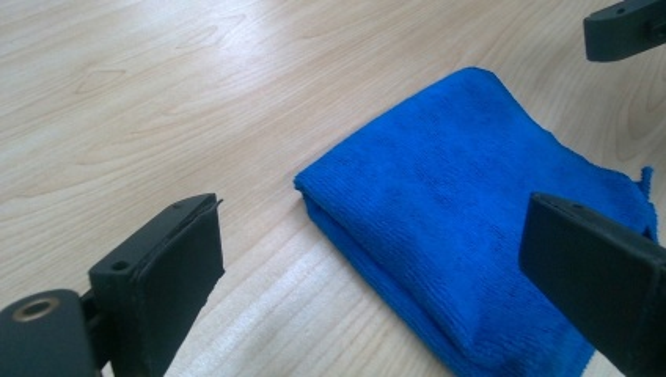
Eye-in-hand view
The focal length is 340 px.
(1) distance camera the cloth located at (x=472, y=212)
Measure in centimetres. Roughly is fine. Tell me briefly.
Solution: From the lens, the cloth located at (x=472, y=212) is about 17 centimetres away.
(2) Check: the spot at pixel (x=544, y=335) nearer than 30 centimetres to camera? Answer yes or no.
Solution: yes
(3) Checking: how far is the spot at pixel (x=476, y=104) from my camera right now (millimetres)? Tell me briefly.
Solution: Seen from the camera, the spot at pixel (x=476, y=104) lies at a depth of 205 millimetres.
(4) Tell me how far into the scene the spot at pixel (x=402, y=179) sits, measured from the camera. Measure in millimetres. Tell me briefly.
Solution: In camera coordinates, the spot at pixel (x=402, y=179) has a depth of 171 millimetres.
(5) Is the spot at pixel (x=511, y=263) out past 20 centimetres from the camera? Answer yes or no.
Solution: no
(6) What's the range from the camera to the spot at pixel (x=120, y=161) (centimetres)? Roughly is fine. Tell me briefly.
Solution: The estimated depth of the spot at pixel (x=120, y=161) from the camera is 19 centimetres.
